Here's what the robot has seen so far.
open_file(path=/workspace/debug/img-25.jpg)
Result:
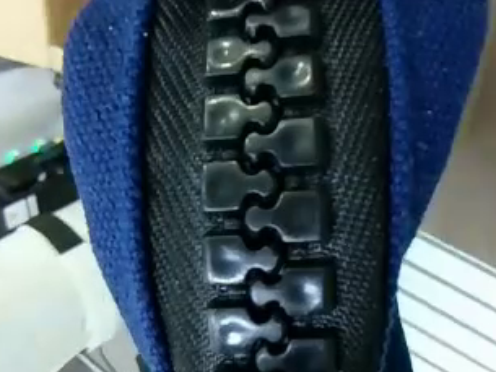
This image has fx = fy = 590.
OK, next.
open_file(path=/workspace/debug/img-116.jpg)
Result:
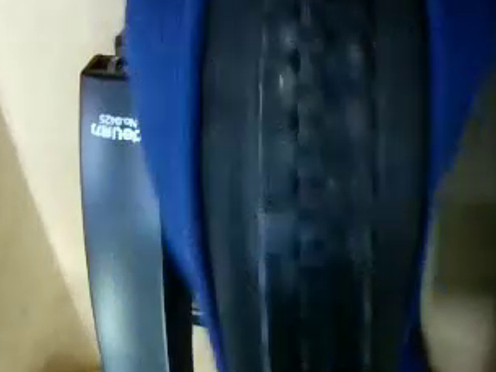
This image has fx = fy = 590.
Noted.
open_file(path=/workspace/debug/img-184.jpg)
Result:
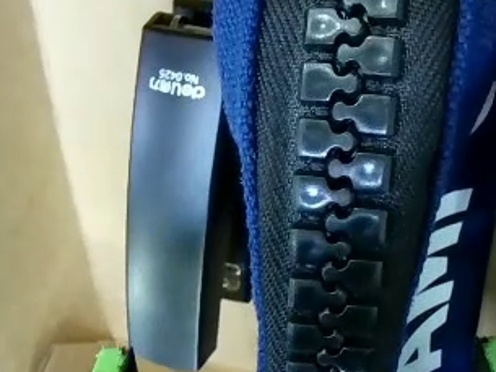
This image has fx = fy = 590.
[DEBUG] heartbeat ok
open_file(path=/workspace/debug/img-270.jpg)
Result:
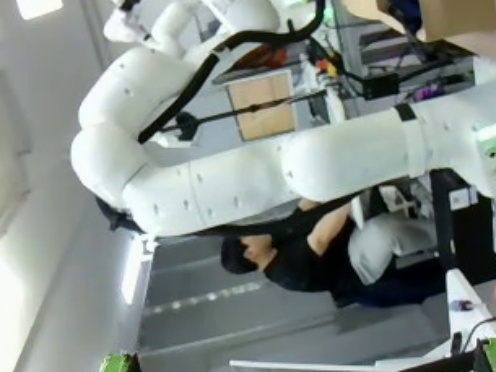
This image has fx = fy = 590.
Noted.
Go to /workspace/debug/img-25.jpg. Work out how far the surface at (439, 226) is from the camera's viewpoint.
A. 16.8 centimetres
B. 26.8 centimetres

B. 26.8 centimetres

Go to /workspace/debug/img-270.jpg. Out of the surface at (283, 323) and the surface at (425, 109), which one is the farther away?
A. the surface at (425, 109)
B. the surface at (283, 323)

B. the surface at (283, 323)

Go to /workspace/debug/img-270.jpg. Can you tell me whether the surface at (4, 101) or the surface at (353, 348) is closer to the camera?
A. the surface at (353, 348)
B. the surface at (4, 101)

B. the surface at (4, 101)

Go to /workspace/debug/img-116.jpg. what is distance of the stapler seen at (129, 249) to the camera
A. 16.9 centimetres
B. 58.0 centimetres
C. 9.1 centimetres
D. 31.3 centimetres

A. 16.9 centimetres

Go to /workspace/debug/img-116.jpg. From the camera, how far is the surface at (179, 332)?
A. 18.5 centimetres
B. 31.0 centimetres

A. 18.5 centimetres

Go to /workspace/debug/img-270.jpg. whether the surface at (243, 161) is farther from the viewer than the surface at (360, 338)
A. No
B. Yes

A. No

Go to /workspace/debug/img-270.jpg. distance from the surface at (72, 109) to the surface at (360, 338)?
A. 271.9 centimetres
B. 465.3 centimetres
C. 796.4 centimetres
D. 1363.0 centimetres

A. 271.9 centimetres

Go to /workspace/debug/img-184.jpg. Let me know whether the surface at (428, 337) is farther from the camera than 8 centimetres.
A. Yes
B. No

A. Yes

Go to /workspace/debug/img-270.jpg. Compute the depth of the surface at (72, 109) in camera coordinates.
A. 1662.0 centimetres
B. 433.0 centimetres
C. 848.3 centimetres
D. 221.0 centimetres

B. 433.0 centimetres

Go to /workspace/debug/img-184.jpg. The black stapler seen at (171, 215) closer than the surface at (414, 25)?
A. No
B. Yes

A. No

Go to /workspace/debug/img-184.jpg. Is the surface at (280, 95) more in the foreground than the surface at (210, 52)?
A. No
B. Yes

B. Yes

